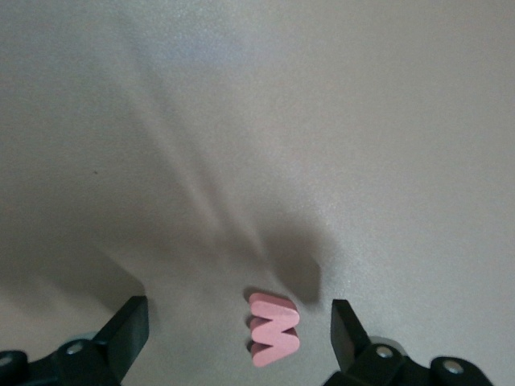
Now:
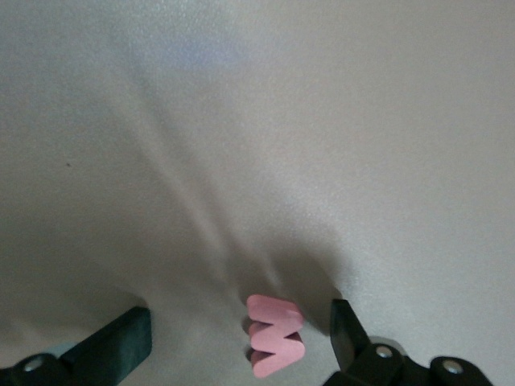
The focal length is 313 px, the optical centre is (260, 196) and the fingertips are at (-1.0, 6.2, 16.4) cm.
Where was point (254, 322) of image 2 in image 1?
[255, 317]
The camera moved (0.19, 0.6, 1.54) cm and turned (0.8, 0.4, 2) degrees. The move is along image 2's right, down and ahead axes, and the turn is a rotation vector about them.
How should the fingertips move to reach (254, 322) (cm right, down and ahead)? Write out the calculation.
Match in image 1: (255, 317)
Lens distortion: small
Corrected for the turn = (255, 317) rotated by (-0.8, -0.4, -2) degrees = (257, 322)
Shift in x = 257 − 254 = 3 px, too small to triangulate
Estimated depth ≈ 13.9 cm
Right of the camera = (x − centre x) × depth / focal length = (254 − 260) × 13.9 / 313 = -0.3 cm
Down from the camera = (y − centre y) × depth / focal length = (322 − 196) × 13.9 / 313 = 5.6 cm
From the fingertips = (right, down, depth) − fingertips = (-0.3, 5.6, 13.9) − (-1.0, 6.2, 16.4) = (0.7, -0.6, -2.5) cm
Between the fingers? yes
